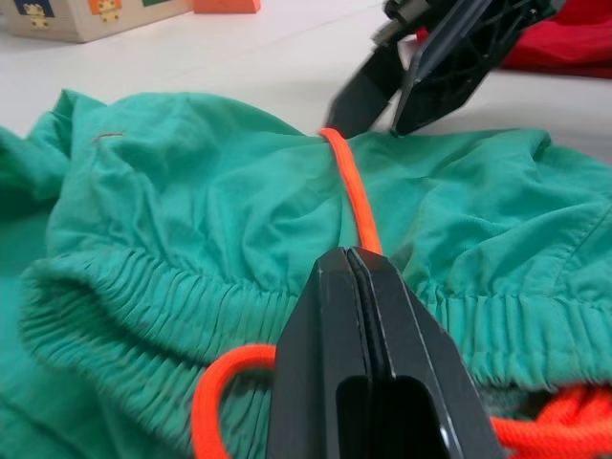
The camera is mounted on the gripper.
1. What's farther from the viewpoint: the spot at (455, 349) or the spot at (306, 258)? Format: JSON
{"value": "spot at (306, 258)"}
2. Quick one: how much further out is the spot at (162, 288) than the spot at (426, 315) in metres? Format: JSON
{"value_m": 0.024}
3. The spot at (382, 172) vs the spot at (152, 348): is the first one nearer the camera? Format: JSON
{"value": false}
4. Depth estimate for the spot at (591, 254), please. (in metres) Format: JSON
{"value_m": 0.095}
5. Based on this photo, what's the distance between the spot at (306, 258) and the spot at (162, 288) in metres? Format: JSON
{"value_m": 0.039}
